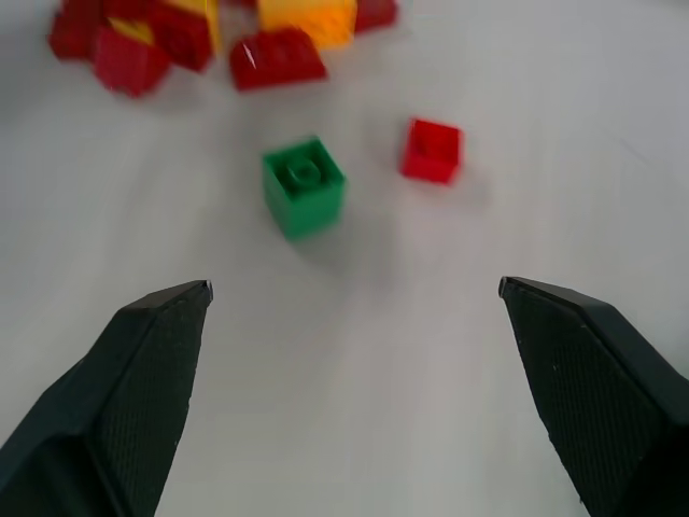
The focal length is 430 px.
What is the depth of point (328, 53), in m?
0.30
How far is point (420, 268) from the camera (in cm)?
23.1
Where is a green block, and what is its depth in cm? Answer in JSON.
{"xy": [305, 183], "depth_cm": 20.6}
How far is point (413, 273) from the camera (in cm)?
23.0
